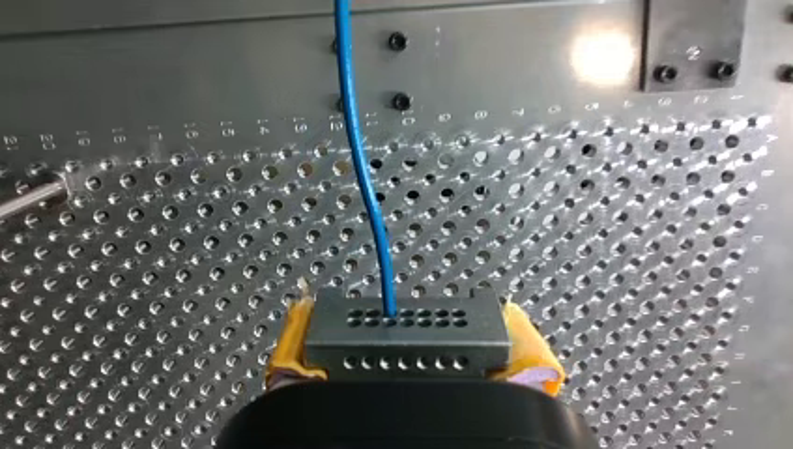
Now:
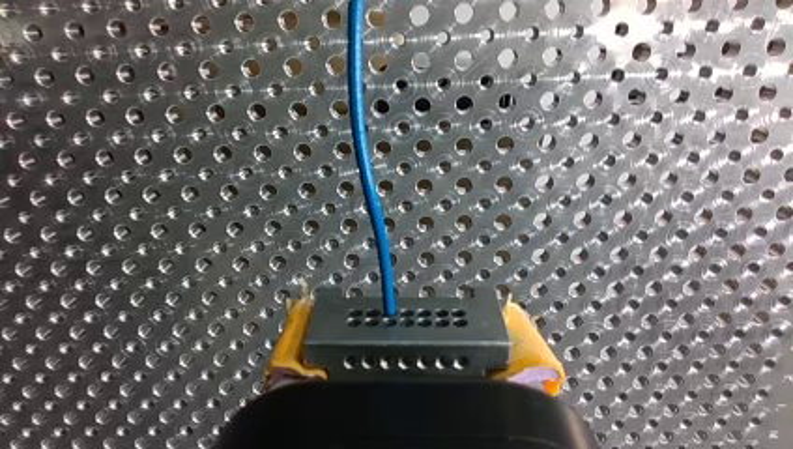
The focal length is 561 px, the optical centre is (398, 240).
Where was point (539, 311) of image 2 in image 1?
hidden
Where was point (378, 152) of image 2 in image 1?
hidden
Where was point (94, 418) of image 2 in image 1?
out of view
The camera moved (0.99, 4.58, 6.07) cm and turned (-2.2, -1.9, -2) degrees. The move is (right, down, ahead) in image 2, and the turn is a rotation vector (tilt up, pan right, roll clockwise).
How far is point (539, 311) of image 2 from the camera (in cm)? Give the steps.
In image 1: hidden, so can't triangulate
Depth by eye ≈ 31.0 cm
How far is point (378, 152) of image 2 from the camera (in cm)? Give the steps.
In image 1: hidden, so can't triangulate
Depth by eye ≈ 28.2 cm
